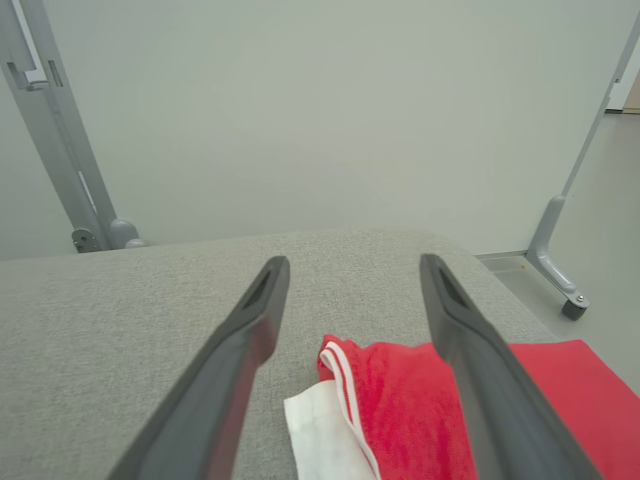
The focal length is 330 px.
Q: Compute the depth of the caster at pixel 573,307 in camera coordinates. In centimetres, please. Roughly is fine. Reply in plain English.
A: From the lens, the caster at pixel 573,307 is about 84 centimetres away.
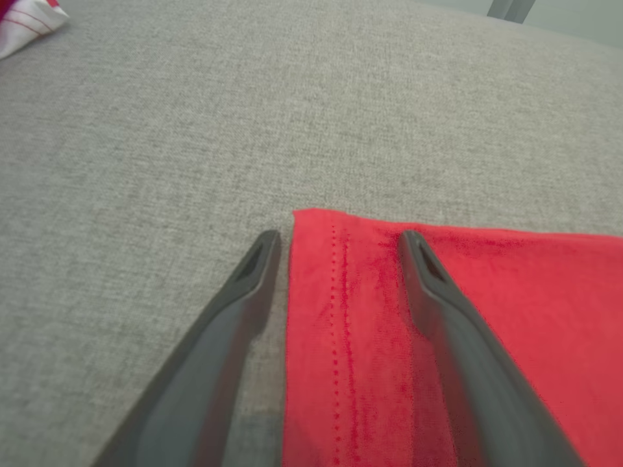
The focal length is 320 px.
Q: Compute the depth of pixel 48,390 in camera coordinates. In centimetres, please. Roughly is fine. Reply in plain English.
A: From the lens, pixel 48,390 is about 8 centimetres away.
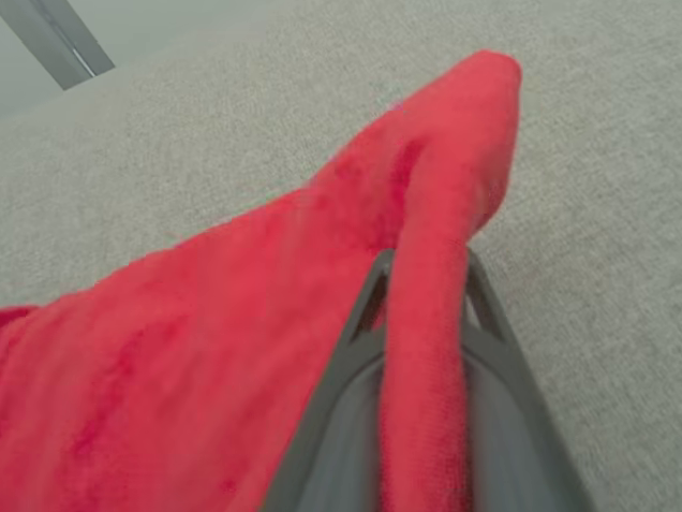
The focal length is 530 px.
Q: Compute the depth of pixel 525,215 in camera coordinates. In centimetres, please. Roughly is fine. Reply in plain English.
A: From the lens, pixel 525,215 is about 18 centimetres away.
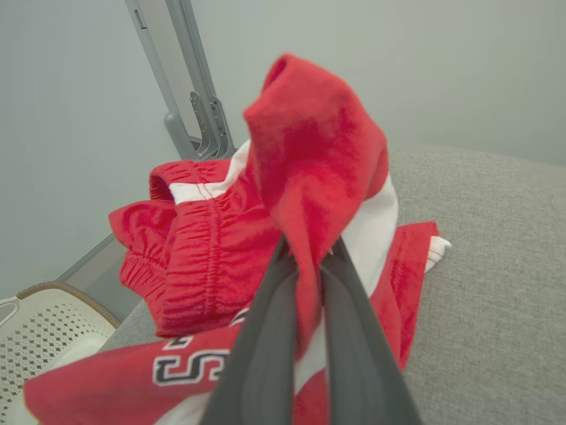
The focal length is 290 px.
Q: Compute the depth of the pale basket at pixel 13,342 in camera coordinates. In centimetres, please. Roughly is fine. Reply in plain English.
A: From the lens, the pale basket at pixel 13,342 is about 50 centimetres away.
